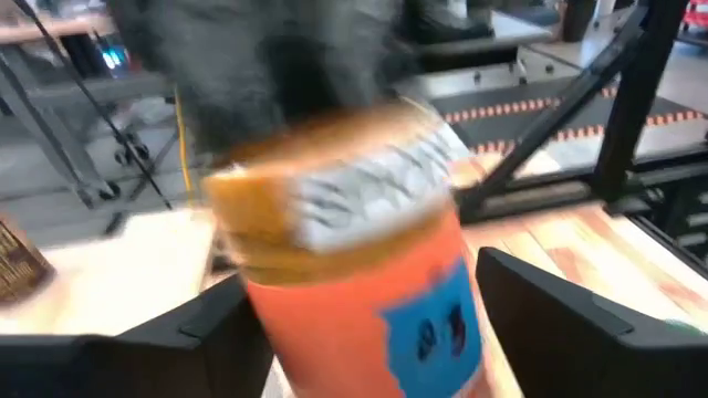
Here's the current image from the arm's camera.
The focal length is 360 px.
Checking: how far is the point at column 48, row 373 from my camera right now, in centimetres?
3.5 cm.
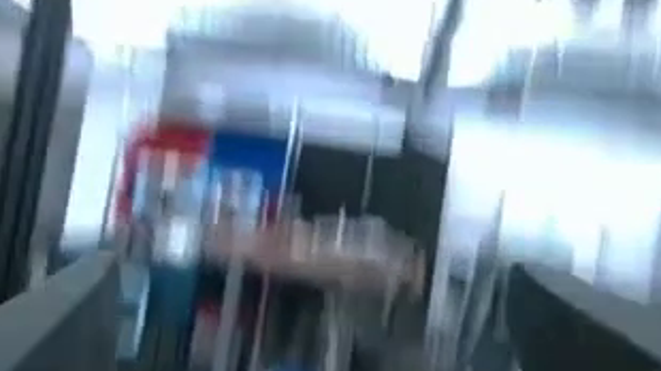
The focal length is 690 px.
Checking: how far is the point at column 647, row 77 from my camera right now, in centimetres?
393.0 cm.
